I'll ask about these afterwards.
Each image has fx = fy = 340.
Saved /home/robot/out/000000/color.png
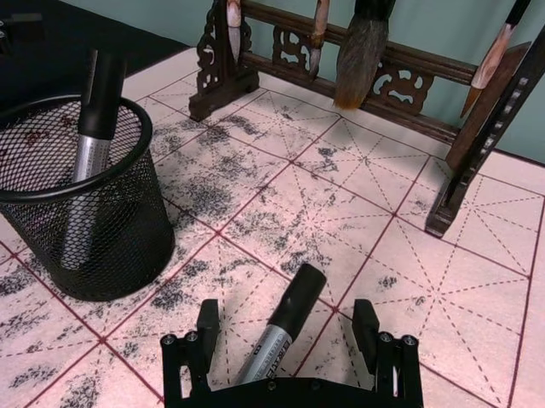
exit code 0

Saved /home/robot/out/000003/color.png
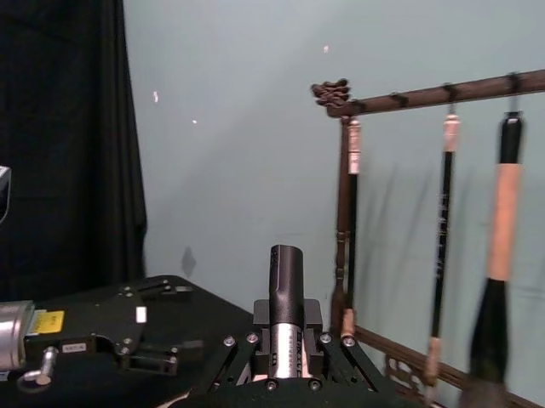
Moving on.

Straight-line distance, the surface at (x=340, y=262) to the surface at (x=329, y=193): 17.2 centimeters.
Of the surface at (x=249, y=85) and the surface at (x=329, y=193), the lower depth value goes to the surface at (x=329, y=193).
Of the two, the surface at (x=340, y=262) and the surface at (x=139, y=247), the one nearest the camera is the surface at (x=340, y=262).
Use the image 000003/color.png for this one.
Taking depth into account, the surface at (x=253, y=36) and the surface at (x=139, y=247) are 64.6 centimeters apart.
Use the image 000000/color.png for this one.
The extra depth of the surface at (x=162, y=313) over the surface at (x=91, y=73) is 3.1 centimeters.
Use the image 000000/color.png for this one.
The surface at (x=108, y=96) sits 17.9 centimeters from the camera.
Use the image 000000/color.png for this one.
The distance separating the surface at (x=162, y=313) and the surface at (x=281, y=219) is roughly 10.9 centimeters.
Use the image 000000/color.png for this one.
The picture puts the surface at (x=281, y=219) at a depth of 26.1 centimeters.
